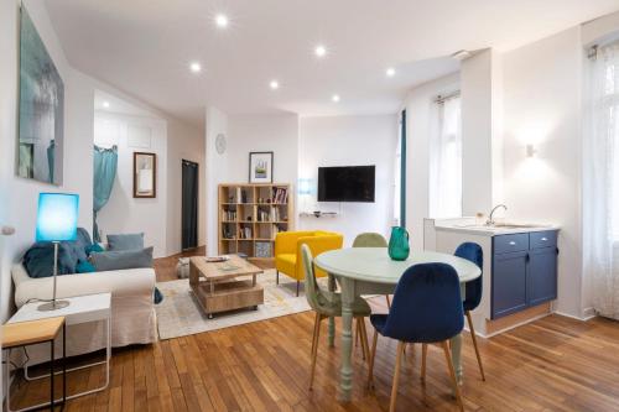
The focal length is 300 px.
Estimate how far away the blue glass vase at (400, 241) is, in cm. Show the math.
Edges: (399, 225), (398, 261)
Physical size ≈ 23.7 cm
Size in pixels = sqrt((399 - 398)^2 + (261 - 225)^2) = 36 px
Distance from the camera = focal length * physical size / size in pixels = 300 * 23.7 / 36 = 197.5 cm
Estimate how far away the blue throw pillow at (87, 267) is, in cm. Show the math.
Edges: (76, 267), (95, 267)
Physical size ≈ 15.8 cm
Size in pixels = 95 - 76 = 19 px
Distance from the camera = focal length * physical size / size in pixels = 300 * 15.8 / 19 = 249.5 cm
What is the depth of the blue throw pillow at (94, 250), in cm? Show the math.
Edges: (86, 253), (104, 247)
Physical size ≈ 21.6 cm
Size in pixels = sqrt((104 - 86)^2 + (253 - 247)^2) = 19 px
Distance from the camera = focal length * physical size / size in pixels = 300 * 21.6 / 19 = 341.1 cm
